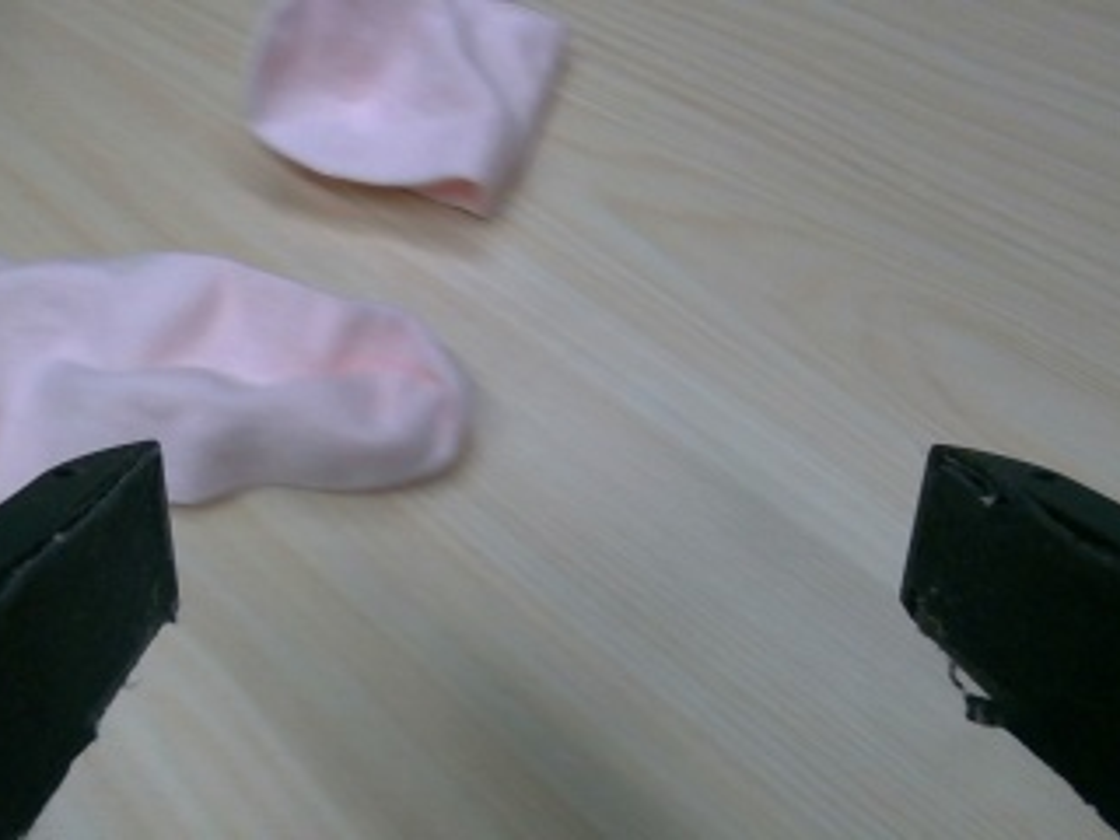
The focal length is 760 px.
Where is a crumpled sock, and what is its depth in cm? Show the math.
Position in the image: (407, 85)
Edge pixels: (258, 49), (543, 121)
Size in pixels = √((543 - 258)² + (121 - 49)²) = 294 px
Actual size ≈ 8.7 cm
Distance from the camera = focal length · actual size / size in pixels = 760 · 8.7 / 294 = 22.5 cm
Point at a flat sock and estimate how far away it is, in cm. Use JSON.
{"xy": [117, 400], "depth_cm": 18.9}
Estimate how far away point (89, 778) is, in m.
0.158
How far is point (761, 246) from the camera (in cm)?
21.6
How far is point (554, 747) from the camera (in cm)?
15.8
